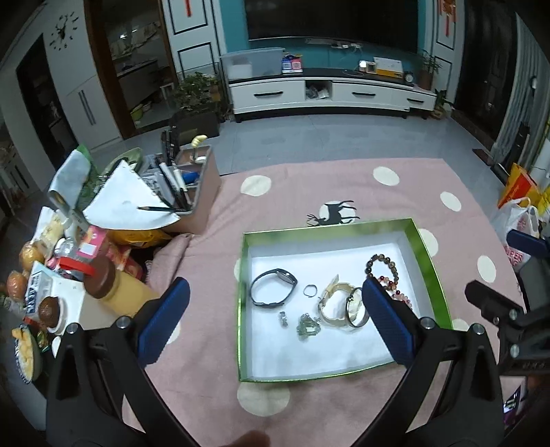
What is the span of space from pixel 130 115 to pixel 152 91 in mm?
1018

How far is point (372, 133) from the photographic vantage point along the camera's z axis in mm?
1482

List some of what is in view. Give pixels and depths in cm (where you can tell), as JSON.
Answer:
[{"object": "black watch", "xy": [273, 291], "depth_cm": 31.6}, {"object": "yellow bottle", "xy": [117, 287], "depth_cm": 21.4}, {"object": "small ring", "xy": [309, 291]}, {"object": "green box", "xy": [431, 272], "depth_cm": 23.8}]

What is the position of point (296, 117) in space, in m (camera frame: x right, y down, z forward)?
(0.194, -0.890, 1.710)

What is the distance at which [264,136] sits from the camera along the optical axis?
151.6cm

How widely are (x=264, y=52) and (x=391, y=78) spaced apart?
3.990 feet

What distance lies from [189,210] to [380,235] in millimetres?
343

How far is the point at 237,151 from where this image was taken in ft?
4.638

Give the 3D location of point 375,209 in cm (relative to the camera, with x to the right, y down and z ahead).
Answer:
(21.1, -1.9, 40.9)

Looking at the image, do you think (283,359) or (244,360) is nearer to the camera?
(244,360)

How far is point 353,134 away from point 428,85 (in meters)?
1.289

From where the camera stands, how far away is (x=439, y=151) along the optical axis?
52.28 inches

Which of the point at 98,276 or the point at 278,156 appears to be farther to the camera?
the point at 278,156

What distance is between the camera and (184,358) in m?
0.249

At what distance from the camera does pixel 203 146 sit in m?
0.430

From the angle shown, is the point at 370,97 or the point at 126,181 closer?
the point at 126,181

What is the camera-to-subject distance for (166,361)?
243 millimetres

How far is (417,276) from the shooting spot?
27.8cm
